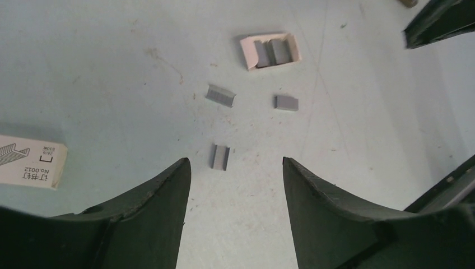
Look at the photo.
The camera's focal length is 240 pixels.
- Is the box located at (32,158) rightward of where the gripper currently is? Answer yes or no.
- no
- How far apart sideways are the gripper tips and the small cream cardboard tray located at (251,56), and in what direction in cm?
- right 1.4 centimeters
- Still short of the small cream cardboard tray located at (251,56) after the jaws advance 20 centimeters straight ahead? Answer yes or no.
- no
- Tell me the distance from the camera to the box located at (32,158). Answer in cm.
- 15.8 centimeters
